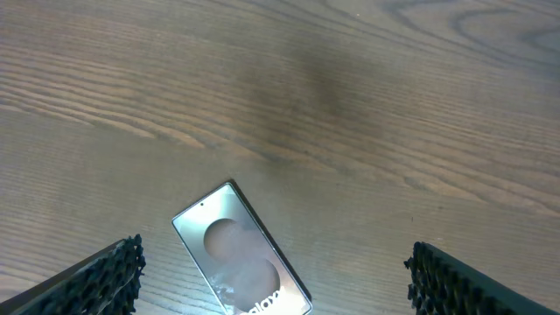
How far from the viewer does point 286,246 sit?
12.50 inches

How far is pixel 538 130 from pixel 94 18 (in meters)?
0.60

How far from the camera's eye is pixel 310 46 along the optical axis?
0.38 meters

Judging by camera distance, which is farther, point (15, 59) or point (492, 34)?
point (492, 34)

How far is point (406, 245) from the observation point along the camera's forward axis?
325 mm

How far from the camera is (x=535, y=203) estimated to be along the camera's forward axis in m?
0.35

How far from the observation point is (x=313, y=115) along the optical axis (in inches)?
13.95

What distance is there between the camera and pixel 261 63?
1.202 feet

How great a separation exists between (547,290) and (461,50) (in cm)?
31.4

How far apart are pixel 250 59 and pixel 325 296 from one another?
296 millimetres

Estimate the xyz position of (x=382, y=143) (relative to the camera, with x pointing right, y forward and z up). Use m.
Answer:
(0.124, 0.352, 0.019)

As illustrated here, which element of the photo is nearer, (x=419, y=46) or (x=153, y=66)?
(x=153, y=66)

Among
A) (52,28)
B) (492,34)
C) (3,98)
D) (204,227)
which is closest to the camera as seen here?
(204,227)

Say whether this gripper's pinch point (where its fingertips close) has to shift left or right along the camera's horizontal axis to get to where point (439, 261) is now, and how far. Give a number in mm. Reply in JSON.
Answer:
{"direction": "right", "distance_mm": 46}

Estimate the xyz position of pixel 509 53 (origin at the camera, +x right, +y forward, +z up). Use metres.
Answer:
(0.319, 0.394, 0.146)

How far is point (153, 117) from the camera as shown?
13.44 inches

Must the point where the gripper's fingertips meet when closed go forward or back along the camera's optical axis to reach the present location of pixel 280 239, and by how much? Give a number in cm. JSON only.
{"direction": "forward", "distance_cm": 22.4}

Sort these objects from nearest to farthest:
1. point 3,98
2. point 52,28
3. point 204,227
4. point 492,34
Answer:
point 204,227
point 3,98
point 52,28
point 492,34

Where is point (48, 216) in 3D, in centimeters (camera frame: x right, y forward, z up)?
(-25.7, 30.9, -6.4)

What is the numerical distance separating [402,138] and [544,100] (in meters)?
0.21

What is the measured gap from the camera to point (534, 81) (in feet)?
1.27

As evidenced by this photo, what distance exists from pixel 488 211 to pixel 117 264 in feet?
1.30

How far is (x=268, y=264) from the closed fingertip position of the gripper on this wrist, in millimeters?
223

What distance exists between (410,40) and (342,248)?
293 millimetres

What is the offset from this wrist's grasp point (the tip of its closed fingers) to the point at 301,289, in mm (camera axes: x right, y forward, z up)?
(21, 204, -105)

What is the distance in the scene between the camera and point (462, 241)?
0.33 metres
